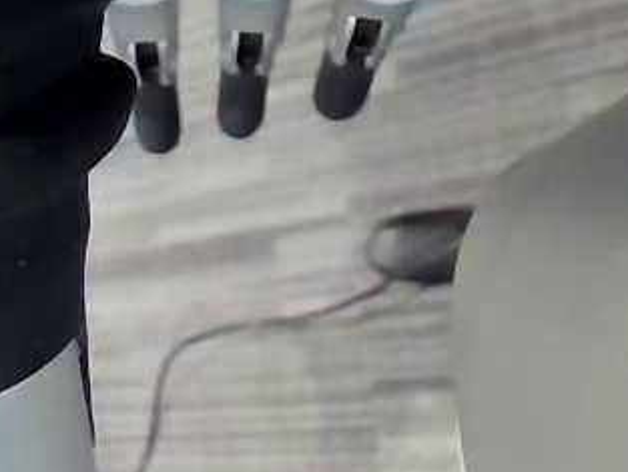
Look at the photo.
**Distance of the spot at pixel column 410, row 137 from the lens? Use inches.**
23.0 inches

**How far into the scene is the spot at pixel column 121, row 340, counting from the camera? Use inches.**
25.6 inches

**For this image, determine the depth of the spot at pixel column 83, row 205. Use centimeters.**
7.9 centimeters

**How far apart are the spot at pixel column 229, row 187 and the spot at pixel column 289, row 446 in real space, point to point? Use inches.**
10.4 inches

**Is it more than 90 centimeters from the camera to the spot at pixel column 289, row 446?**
no

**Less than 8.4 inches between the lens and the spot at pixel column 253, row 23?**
yes

